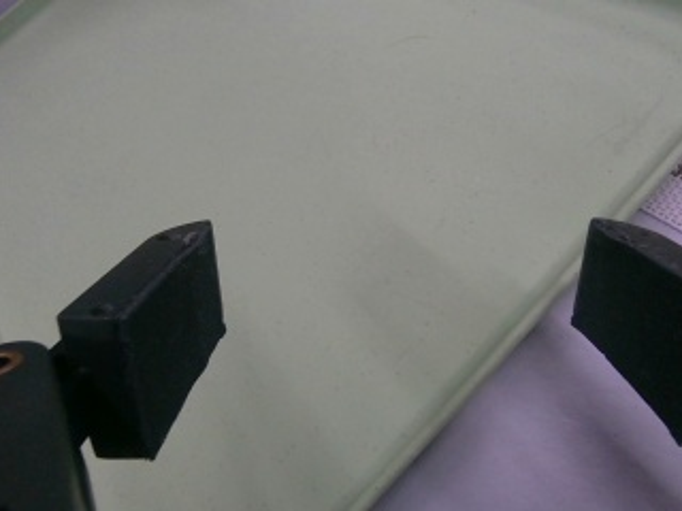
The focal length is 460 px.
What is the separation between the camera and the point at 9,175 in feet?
0.796

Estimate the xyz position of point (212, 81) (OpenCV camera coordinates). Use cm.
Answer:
(-6.0, -8.1, 22.0)

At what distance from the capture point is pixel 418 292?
0.137 metres

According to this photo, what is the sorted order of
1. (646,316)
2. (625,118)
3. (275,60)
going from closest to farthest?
(646,316), (625,118), (275,60)

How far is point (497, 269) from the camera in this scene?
0.131 metres

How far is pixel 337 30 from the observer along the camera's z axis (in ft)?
0.669

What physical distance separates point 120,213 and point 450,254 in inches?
5.55

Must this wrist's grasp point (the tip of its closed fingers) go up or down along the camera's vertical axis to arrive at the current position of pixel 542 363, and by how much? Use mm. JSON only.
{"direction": "down", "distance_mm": 22}

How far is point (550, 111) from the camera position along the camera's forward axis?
14.8cm

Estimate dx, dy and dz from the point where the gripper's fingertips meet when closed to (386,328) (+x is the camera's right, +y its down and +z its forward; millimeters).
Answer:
(-1, 15, 24)

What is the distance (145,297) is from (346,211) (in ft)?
0.309

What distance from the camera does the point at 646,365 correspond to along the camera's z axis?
0.255 ft

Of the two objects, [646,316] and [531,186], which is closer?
[646,316]

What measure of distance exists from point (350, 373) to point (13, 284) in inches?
6.26

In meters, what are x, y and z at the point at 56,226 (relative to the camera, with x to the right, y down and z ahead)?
(-0.125, -0.013, 0.211)

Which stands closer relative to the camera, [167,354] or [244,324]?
[167,354]

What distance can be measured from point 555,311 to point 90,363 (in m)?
0.108

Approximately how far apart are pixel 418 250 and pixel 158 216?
0.110 metres

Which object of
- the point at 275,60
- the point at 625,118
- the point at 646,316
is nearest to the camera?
the point at 646,316

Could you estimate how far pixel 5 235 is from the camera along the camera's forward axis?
0.221m

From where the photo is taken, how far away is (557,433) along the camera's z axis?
0.360 feet

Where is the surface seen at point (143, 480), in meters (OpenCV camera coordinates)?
(-0.059, 0.067, 0.141)

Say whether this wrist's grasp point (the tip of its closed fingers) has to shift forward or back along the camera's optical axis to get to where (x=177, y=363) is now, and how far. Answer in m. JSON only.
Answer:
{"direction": "back", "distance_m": 0.030}

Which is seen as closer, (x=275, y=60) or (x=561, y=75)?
(x=561, y=75)

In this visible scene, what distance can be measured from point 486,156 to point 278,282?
80 millimetres

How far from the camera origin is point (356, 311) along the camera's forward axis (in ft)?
0.462

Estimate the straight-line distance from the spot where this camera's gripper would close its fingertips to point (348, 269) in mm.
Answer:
39
